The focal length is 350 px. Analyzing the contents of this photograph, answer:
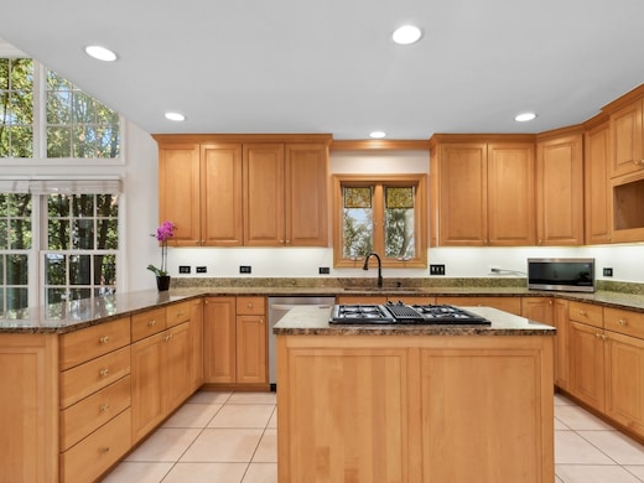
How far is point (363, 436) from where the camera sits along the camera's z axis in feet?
5.16

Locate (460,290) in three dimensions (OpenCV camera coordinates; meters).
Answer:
(1.39, 0.49, 3.42)

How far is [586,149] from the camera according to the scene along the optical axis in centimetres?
333

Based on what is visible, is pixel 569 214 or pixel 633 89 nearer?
pixel 633 89

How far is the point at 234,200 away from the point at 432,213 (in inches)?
85.9

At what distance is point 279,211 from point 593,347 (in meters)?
3.04

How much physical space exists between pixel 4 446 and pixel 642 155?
14.4 ft

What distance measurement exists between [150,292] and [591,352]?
3.89 meters

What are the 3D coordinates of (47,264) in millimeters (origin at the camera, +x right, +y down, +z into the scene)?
(-3260, 275, 4253)

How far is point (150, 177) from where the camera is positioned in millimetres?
4141

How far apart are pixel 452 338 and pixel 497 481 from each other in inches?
26.0

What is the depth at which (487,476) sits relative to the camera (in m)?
1.52

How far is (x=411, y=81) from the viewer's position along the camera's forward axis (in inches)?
99.4

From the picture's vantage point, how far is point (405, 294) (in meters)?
3.25

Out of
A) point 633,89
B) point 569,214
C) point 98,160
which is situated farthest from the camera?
point 98,160

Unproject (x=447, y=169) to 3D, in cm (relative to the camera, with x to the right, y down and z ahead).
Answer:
(135, -77, 367)

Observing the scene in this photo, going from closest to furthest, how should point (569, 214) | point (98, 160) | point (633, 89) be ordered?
1. point (633, 89)
2. point (569, 214)
3. point (98, 160)

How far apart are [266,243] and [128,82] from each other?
183 centimetres

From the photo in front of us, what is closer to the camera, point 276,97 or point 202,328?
point 276,97

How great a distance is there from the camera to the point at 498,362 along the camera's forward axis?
5.05 feet

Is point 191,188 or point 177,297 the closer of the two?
point 177,297

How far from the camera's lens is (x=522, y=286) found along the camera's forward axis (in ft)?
12.2

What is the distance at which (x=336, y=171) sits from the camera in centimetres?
401
